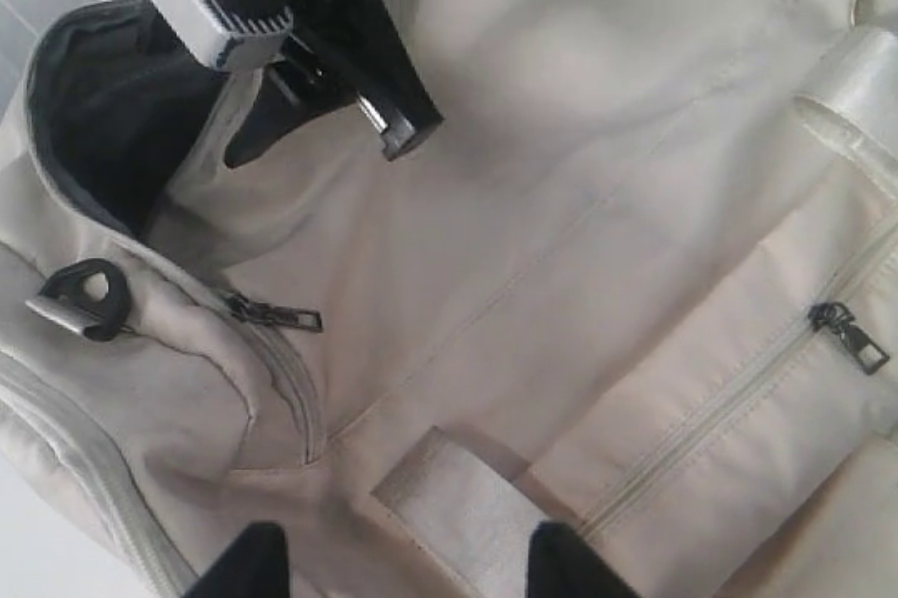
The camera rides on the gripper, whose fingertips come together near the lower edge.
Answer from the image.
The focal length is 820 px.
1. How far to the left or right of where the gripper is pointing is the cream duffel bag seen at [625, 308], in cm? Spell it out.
right by ten centimetres
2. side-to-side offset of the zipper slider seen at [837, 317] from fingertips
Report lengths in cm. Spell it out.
right by seventeen centimetres
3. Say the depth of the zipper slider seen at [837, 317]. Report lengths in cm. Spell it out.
thirty-two centimetres
